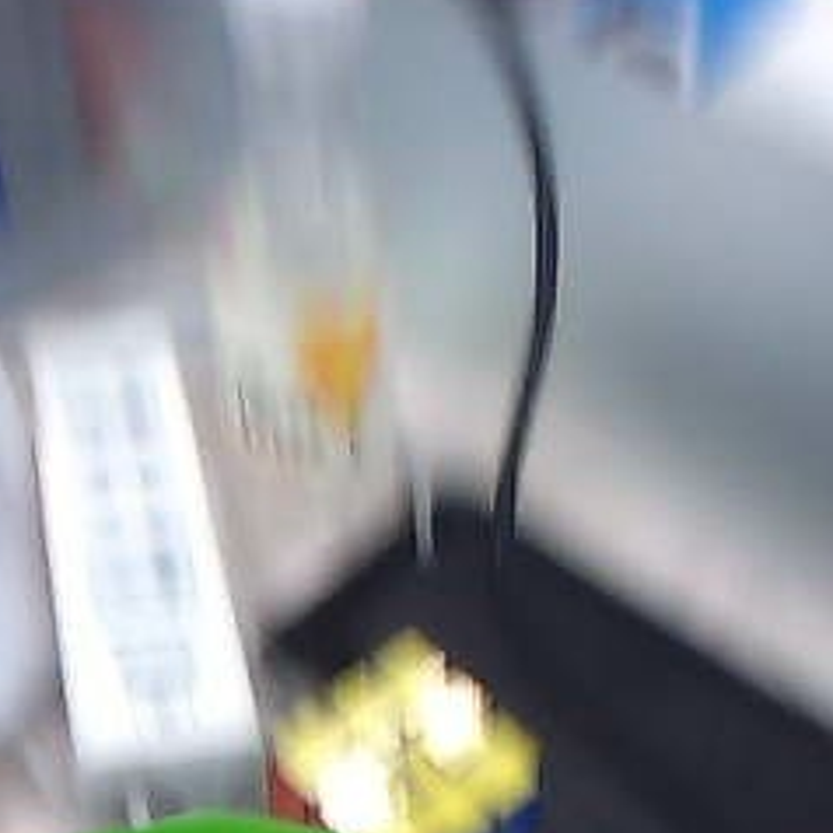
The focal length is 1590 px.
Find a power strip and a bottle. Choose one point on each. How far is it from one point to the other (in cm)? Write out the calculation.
Power strip: pixel (166, 729), depth ≈ 47.1 cm
Bottle: pixel (299, 246), depth ≈ 49.5 cm
Gap across the image ≈ 15.4 cm
Depth gap = 49.5 − 47.1 = 2.4 cm
Distance = √(gap across the image² + depth gap²) = √(15.4² + 2.4²) = 15.6 cm
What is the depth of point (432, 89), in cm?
55.8
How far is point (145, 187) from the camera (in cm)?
70.2
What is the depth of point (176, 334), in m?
0.640
